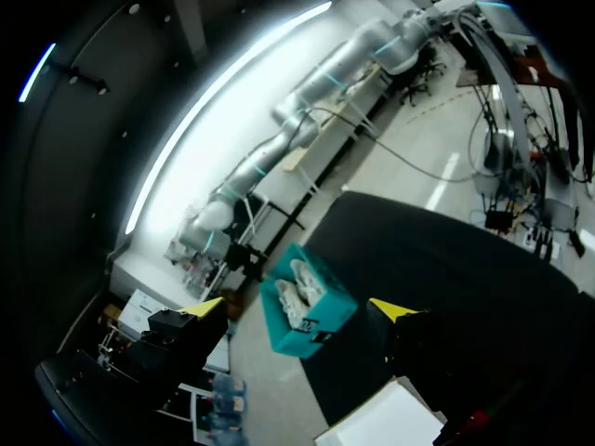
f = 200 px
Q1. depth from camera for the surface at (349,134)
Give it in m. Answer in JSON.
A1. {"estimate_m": 3.26}

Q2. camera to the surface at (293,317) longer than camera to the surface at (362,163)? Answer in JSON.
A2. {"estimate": false}

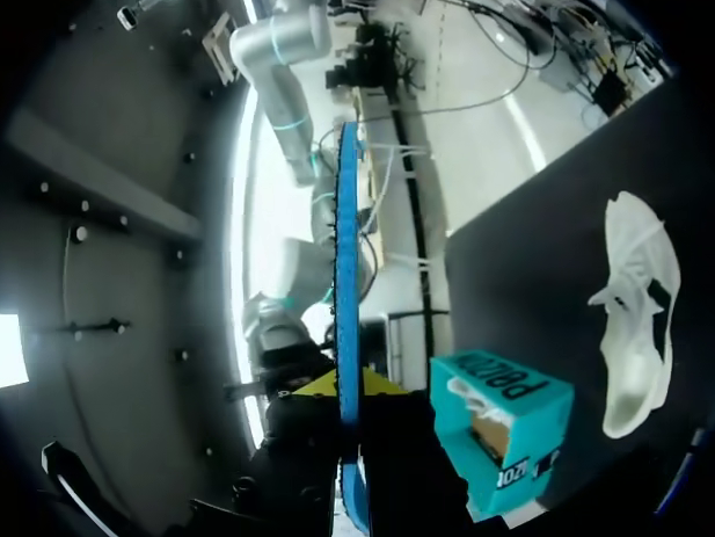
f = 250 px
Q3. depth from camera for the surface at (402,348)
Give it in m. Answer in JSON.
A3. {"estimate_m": 3.03}

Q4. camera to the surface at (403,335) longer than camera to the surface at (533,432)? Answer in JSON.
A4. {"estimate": true}

